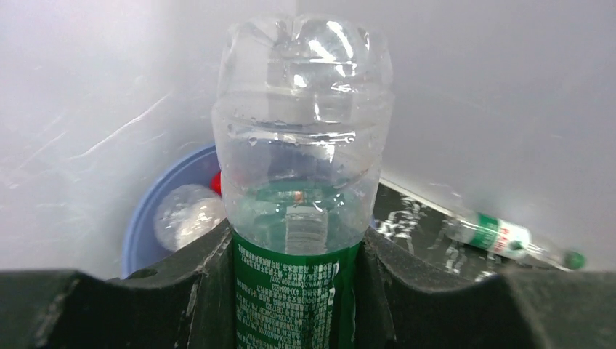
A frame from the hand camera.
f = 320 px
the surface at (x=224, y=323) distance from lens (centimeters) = 10
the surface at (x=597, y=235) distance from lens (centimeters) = 51
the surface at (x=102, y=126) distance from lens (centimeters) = 29
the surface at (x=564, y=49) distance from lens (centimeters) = 36
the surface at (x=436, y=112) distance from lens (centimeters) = 51
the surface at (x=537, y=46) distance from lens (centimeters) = 37
